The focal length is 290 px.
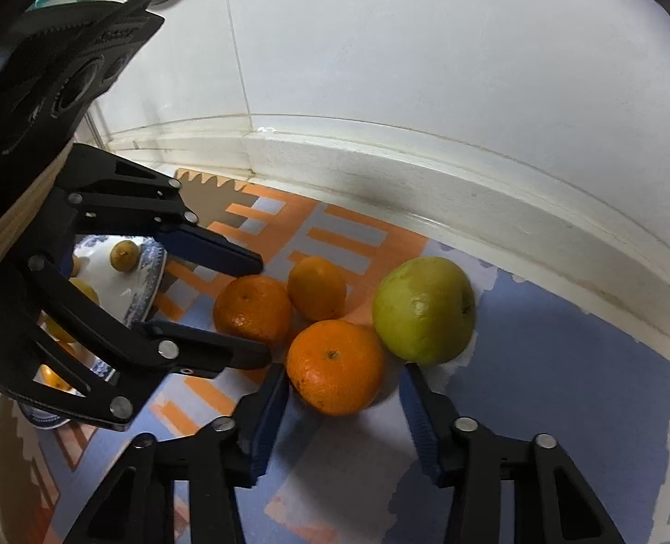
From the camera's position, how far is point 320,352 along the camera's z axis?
4.16 inches

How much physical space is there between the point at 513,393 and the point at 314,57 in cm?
25.0

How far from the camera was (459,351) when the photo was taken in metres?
0.106

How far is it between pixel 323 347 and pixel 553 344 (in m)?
0.132

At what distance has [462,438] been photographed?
66 mm

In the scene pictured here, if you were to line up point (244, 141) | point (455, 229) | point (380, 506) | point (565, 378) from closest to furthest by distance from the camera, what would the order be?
point (380, 506) < point (565, 378) < point (455, 229) < point (244, 141)

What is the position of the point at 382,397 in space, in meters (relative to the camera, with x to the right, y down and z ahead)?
(0.022, 0.058, 0.122)

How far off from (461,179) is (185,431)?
22.0 centimetres

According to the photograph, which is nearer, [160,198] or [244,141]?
[160,198]

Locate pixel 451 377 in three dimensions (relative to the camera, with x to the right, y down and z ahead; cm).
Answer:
(5.7, 5.1, 12.4)

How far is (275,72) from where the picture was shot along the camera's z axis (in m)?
0.192

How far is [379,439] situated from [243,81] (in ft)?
0.957

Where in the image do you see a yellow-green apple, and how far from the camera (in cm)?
[423,311], 10.1 cm

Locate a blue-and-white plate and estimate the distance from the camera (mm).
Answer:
[155,262], 181 mm

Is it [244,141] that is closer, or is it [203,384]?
[203,384]

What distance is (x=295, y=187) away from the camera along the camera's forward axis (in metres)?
0.240

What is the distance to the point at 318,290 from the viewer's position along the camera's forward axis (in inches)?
5.46

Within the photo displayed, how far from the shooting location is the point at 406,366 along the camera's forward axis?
109 millimetres

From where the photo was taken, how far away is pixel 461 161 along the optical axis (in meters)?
0.168
